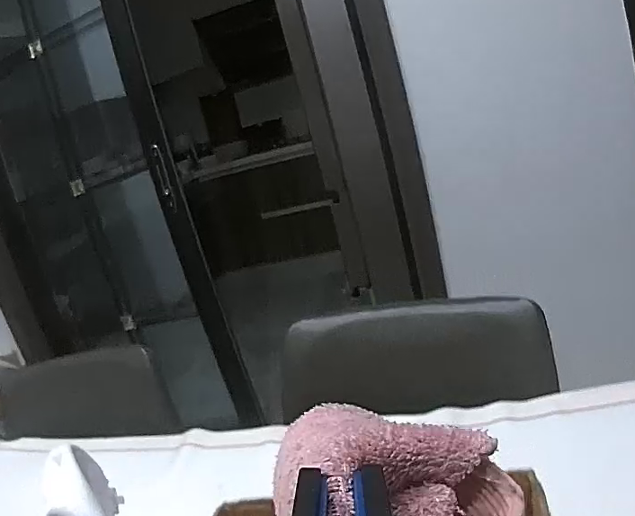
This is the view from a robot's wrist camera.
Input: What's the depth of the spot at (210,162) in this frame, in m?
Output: 3.672 metres
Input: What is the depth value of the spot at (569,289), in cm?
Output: 138.8 centimetres
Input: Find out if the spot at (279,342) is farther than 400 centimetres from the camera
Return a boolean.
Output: false
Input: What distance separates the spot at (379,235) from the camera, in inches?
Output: 64.1 inches
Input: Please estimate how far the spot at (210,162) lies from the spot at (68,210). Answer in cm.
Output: 197.3 centimetres
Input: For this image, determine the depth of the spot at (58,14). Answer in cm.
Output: 151.1 centimetres
